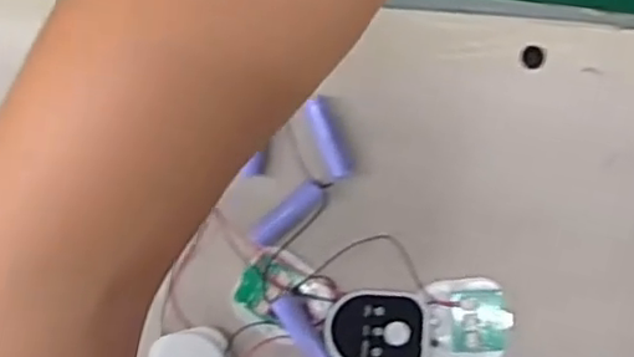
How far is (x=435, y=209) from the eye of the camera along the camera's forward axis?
0.458 metres

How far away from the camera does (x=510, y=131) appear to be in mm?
455

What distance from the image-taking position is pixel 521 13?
0.455 m

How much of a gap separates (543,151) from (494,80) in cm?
5.1

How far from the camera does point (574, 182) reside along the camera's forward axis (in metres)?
0.448

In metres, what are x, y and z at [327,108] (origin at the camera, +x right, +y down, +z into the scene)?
(0.006, -0.040, 0.447)

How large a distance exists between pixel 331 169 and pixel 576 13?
0.166m

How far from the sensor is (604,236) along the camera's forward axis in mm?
443

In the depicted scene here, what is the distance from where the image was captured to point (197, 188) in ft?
0.699

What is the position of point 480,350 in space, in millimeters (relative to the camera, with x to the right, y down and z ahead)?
(94, 100, 432)

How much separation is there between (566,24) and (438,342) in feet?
0.648

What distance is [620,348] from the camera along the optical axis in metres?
0.436

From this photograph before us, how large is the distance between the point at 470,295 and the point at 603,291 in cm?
7.7

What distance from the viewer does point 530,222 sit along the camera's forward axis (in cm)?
45.3

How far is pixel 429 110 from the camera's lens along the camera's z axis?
0.456 metres

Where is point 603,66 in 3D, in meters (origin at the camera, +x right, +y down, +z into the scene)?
(0.162, -0.062, 0.446)

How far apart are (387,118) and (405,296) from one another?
4.16 inches

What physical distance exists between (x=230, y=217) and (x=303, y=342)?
8.7 centimetres
